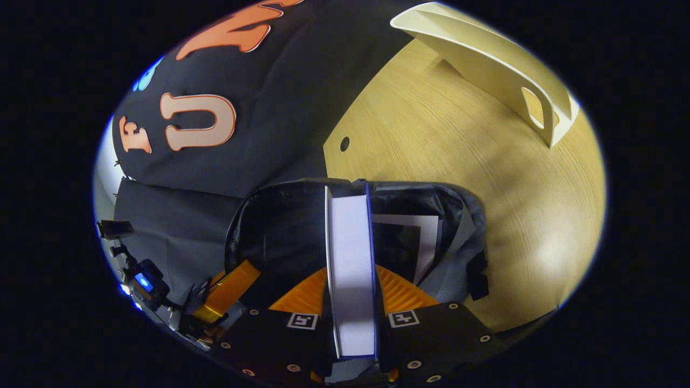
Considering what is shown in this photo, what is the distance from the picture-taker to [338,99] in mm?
518

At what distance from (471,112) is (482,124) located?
3.5 centimetres

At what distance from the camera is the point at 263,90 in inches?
15.28

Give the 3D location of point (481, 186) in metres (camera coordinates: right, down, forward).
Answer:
(0.198, -0.020, 0.197)

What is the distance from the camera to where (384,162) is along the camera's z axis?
1.302ft

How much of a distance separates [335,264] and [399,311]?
0.218 ft

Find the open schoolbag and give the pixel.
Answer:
(275, 226)

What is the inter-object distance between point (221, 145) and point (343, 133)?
1.629 feet

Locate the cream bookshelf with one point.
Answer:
(501,59)

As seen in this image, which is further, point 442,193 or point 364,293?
point 442,193

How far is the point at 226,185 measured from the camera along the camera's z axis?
744 millimetres

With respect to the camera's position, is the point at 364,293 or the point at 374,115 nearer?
the point at 364,293

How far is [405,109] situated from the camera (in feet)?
1.105

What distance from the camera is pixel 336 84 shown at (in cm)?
45.3

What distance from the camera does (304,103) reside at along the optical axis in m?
0.491

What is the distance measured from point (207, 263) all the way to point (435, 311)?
4.664 feet

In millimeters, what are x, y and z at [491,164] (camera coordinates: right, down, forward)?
(210, -56, 181)

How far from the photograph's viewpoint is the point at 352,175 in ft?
1.692

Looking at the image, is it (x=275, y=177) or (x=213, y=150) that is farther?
(x=275, y=177)
